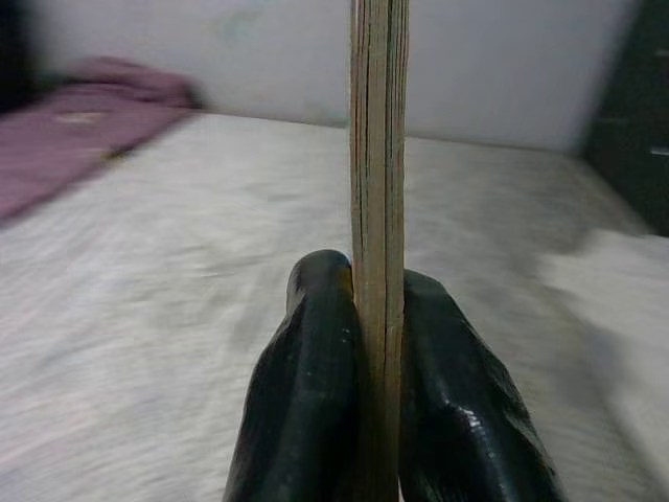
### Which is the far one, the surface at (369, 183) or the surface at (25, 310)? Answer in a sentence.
Comparing the surface at (369, 183) with the surface at (25, 310), the object at greater depth is the surface at (25, 310).

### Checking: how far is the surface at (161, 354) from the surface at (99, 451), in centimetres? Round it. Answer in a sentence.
The direct distance between the surface at (161, 354) and the surface at (99, 451) works out to 14 centimetres.

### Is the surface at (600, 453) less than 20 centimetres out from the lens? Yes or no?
No.

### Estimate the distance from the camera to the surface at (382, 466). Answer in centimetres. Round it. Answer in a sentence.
Looking through the camera, the surface at (382, 466) is about 7 centimetres away.

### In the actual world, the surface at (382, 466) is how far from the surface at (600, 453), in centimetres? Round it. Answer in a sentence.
The real-world distance between the surface at (382, 466) and the surface at (600, 453) is approximately 56 centimetres.

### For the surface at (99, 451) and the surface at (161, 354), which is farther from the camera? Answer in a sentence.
In this photo, of the surface at (99, 451) and the surface at (161, 354), the more distant one is the surface at (161, 354).

